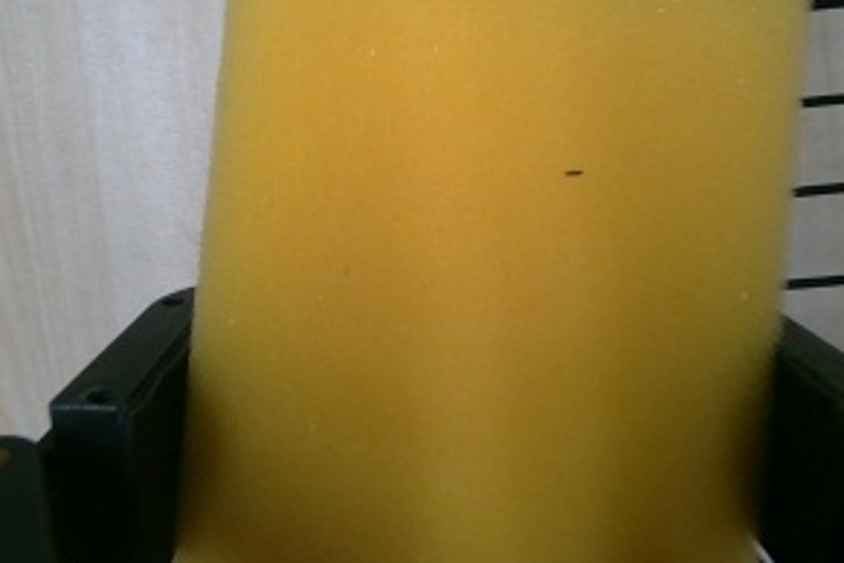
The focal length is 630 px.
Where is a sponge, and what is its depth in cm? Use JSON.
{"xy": [488, 285], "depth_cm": 6.2}
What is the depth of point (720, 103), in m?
0.063
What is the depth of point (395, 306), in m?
0.062
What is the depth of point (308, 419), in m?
0.063
